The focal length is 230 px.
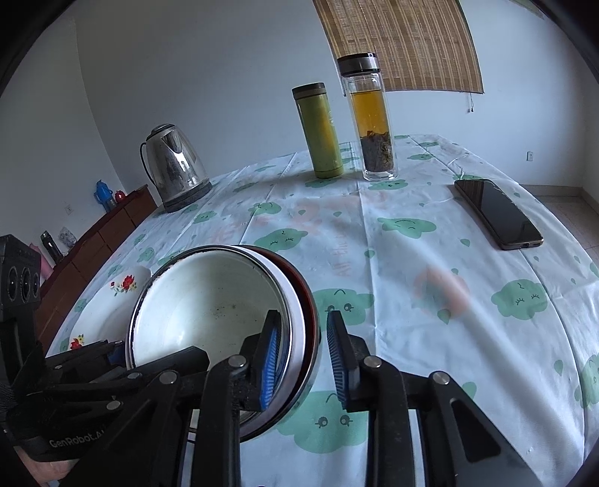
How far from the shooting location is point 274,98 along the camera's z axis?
1380 mm

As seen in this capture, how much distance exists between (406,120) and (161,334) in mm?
1841

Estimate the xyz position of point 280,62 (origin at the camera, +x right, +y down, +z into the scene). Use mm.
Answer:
(-155, -1386, 1191)

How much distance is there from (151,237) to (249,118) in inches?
57.00

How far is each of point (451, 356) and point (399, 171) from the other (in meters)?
0.34

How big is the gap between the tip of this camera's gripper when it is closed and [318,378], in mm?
50

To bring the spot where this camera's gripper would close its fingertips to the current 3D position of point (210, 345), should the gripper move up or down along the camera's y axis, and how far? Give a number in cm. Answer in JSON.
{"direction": "down", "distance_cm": 2.5}

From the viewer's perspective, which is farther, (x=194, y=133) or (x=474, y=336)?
(x=194, y=133)

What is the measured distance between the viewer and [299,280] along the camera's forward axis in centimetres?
12.1

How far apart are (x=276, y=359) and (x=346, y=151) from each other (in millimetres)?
566

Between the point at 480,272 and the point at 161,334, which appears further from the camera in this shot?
the point at 480,272

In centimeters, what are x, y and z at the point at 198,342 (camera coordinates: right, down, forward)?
(-7.3, 6.0, 14.3)

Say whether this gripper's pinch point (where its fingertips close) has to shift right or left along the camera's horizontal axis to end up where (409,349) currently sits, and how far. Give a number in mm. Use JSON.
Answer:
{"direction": "right", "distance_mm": 74}

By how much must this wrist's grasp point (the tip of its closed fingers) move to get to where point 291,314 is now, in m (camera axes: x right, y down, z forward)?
(-0.006, -0.011, -0.028)

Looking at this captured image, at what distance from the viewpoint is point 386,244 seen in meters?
0.23

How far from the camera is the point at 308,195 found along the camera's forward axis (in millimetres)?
375

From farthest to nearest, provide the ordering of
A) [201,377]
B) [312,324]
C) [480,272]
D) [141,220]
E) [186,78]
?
[141,220]
[186,78]
[480,272]
[312,324]
[201,377]

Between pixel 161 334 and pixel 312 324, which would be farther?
pixel 161 334

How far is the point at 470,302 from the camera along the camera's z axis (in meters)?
0.15

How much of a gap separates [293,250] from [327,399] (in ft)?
0.56

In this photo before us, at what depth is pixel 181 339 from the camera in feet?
0.45

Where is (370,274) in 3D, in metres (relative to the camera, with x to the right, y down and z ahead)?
(0.063, 0.015, 0.204)

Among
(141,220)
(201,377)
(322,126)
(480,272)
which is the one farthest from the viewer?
(141,220)

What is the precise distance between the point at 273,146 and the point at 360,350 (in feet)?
5.91

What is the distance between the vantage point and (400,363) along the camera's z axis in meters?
0.13

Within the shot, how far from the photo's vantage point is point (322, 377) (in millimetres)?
142

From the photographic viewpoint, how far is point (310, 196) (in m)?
0.36
